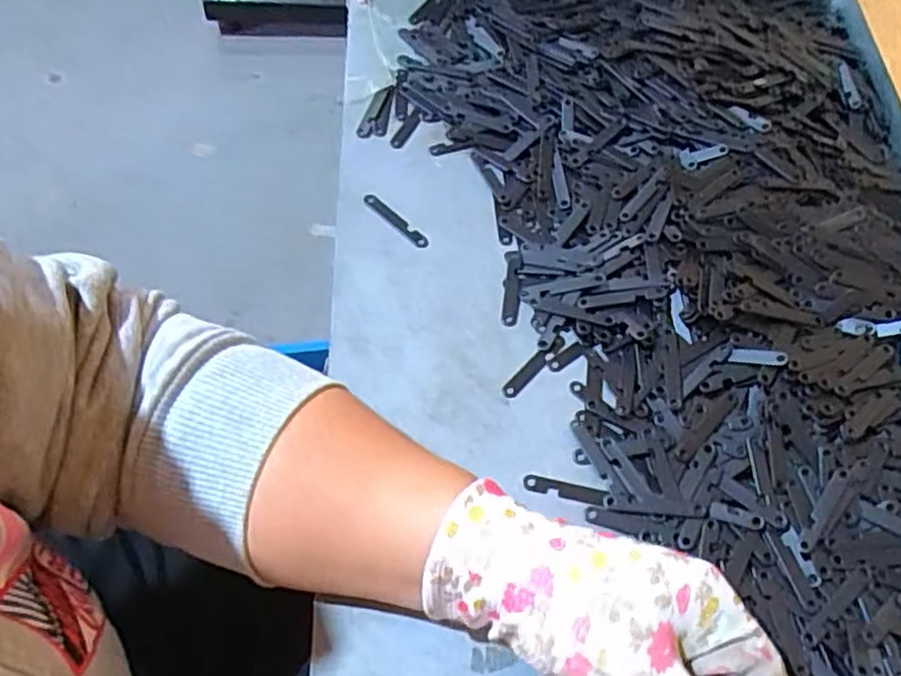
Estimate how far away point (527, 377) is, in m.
0.40
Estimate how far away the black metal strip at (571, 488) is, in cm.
37.4
